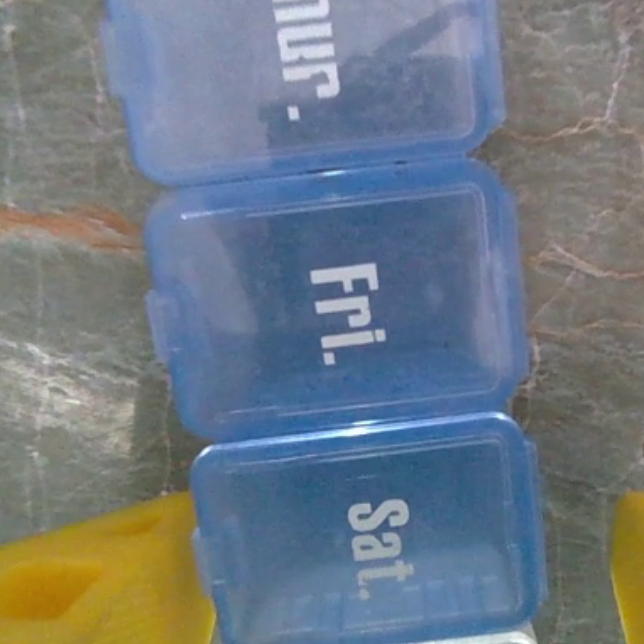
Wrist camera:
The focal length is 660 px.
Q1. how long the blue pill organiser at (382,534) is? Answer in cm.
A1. 4.0

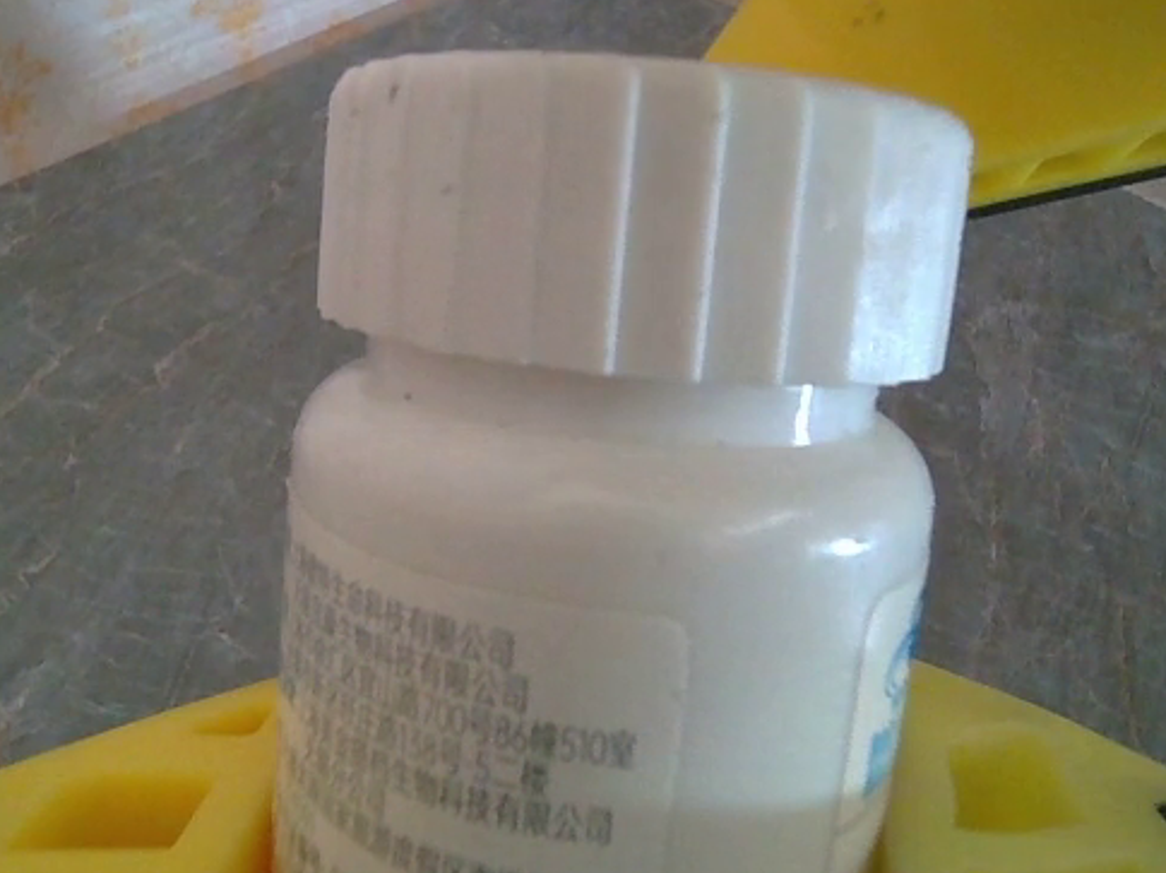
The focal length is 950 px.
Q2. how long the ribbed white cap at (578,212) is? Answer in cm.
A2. 4.4

